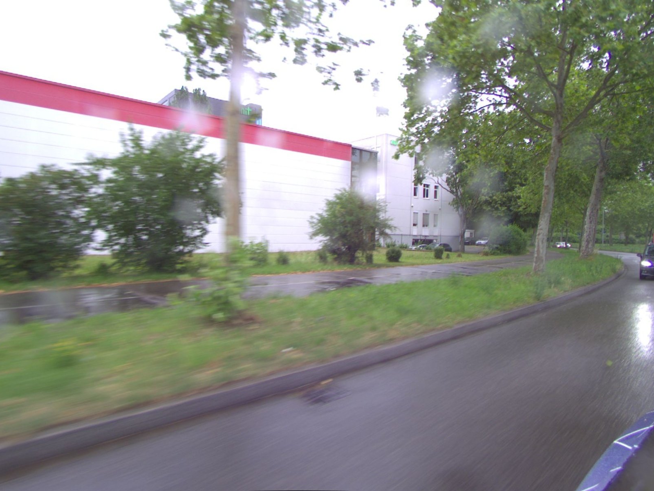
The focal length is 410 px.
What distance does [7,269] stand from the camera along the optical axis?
31.4 ft

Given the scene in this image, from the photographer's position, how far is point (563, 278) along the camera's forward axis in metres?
14.9

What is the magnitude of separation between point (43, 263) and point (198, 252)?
15033 millimetres

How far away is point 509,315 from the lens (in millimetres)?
8545

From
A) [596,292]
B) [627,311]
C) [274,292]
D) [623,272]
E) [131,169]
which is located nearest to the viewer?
[274,292]

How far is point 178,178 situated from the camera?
1261cm

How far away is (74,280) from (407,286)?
8910mm

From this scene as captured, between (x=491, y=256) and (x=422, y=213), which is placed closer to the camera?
(x=491, y=256)

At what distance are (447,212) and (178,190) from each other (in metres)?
52.7

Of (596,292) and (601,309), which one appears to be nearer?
(601,309)

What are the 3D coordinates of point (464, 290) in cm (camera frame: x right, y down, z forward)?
(356, 111, 1079)

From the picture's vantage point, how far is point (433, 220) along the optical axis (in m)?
57.8

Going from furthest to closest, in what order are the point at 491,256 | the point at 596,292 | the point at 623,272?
1. the point at 491,256
2. the point at 623,272
3. the point at 596,292

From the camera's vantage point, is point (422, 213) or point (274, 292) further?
point (422, 213)

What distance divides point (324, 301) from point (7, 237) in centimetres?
793

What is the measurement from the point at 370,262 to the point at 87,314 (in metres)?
15.3

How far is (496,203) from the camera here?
53527 mm

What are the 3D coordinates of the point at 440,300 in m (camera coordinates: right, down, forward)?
(2.57, 1.21, 9.45)

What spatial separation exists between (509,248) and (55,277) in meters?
37.2

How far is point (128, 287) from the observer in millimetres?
9803

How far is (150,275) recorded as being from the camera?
1141 centimetres

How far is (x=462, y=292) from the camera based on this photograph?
414 inches

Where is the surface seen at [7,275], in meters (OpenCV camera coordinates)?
(-7.86, 0.72, 9.51)
